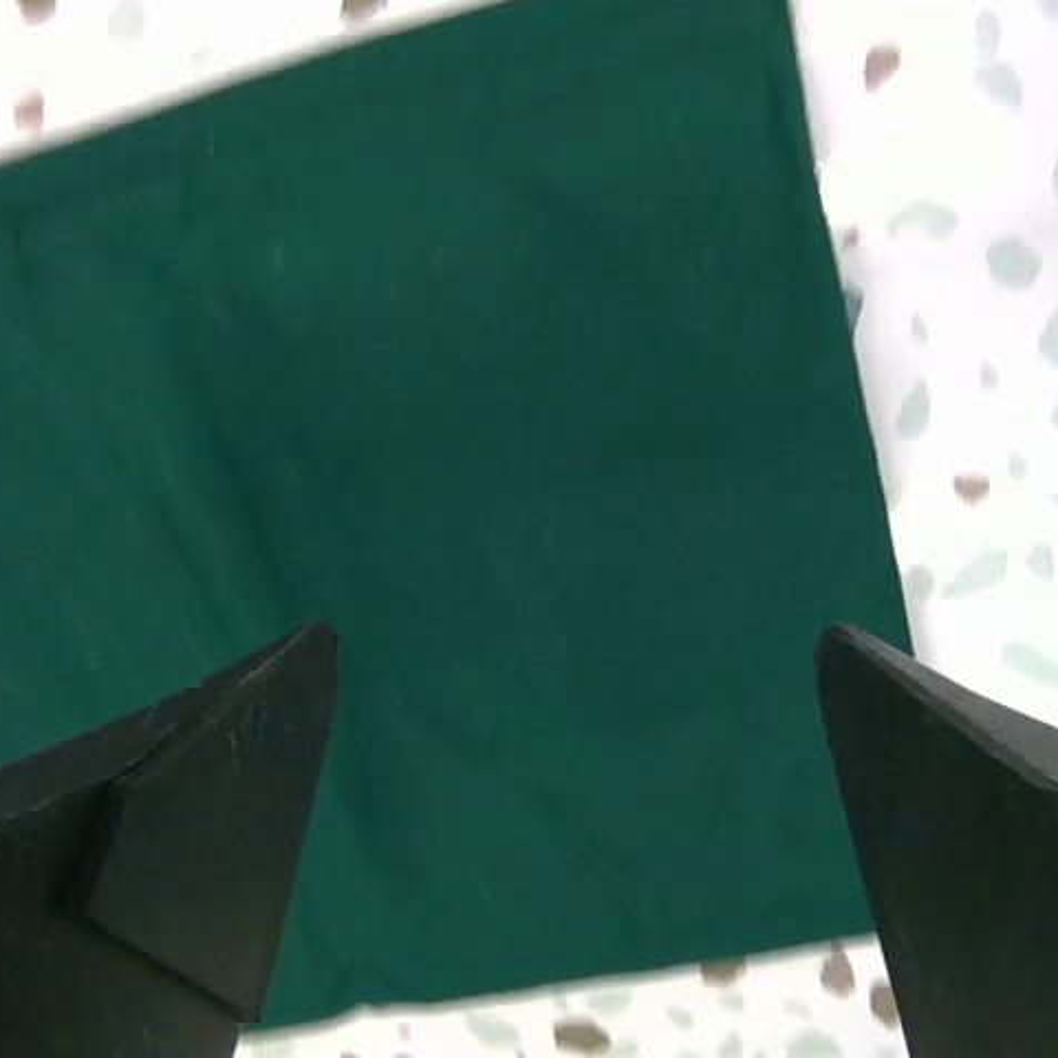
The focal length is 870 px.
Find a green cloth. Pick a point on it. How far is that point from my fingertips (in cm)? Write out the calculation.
Where the fingertips would meet: at (576, 647), depth ≈ 14.9 cm
Green cloth: at (430, 340), depth ≈ 24.7 cm
Forward = object depth − fingertip depth = 24.7 − 14.9 = 9.8 cm
Right of the fingertips ≈ -4.2 cm
Down from the fingertips ≈ -7.6 cm
Distance = √(forward² + right² + down²) = √(9.8² + (-4.2)² + (-7.6)²) = 13.1 cm
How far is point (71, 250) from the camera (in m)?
0.24
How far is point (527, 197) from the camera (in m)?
0.23
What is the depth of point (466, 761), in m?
0.28
